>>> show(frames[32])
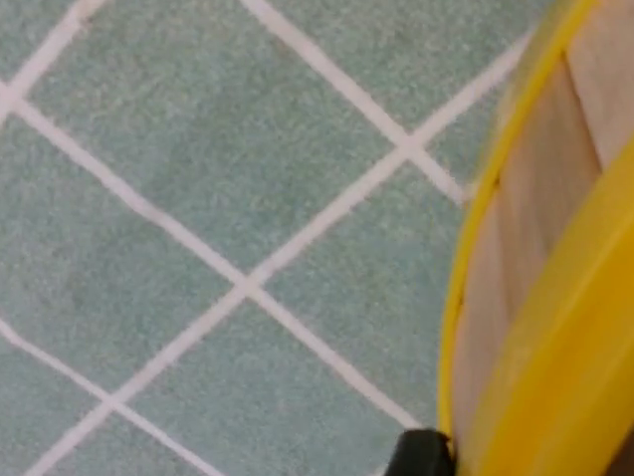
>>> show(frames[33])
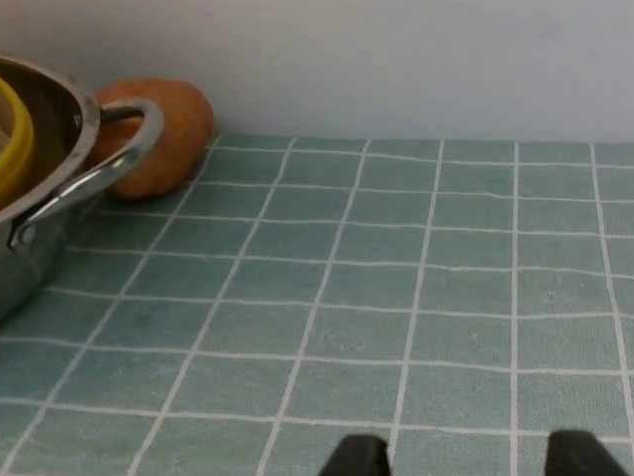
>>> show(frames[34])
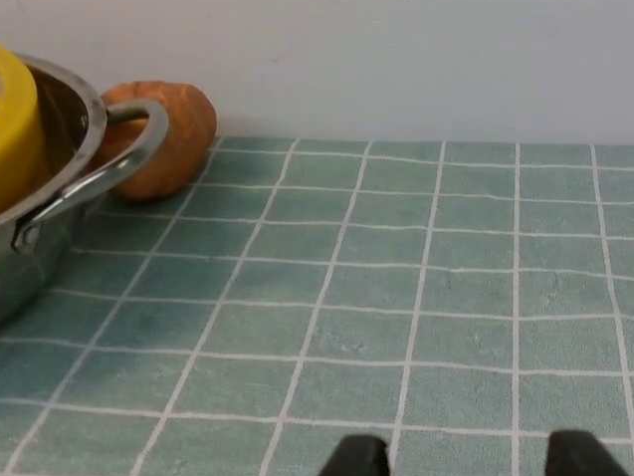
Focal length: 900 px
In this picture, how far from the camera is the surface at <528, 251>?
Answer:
Its depth is about 459 mm.
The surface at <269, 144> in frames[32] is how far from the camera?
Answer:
About 146 mm from the camera.
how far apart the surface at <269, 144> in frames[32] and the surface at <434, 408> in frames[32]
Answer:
approx 60 mm
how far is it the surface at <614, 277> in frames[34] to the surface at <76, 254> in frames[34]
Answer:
277 mm or so.
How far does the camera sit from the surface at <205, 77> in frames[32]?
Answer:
The camera is 142 mm from the surface at <205, 77> in frames[32].
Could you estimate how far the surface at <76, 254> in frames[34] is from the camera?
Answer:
That's 491 mm.
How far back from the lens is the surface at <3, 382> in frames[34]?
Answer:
Around 406 mm.
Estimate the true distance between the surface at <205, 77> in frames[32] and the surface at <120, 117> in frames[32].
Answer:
I'd say 16 mm.
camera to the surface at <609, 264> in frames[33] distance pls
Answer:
I'd say 441 mm.
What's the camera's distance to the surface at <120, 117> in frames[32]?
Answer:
About 149 mm.
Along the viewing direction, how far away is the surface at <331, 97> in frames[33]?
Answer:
579 mm.
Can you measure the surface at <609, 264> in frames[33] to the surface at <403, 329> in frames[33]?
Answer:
Roughly 115 mm in a straight line.
